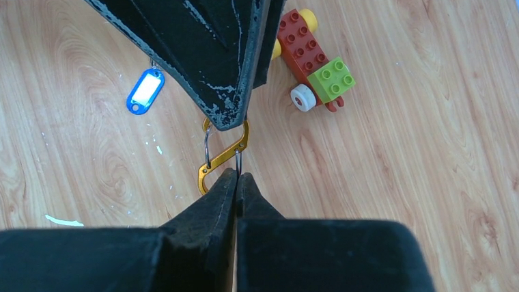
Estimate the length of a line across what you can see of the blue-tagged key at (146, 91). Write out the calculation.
Actual size: about 2.3 cm
Endpoints: (135, 84), (155, 97)
Apparent size = sqrt((155 - 135)^2 + (97 - 84)^2) = 24 px
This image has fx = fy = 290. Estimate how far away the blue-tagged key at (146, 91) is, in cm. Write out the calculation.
Depth = focal length * actual size / apparent size = 290 * 2.3 / 24 = 27.8 cm
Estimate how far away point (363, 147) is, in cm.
33.3
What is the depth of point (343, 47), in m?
0.333
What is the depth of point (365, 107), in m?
0.336
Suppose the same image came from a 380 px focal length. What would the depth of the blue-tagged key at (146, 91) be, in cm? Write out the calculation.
Depth = focal length * actual size / apparent size = 380 * 2.3 / 24 = 36.4 cm
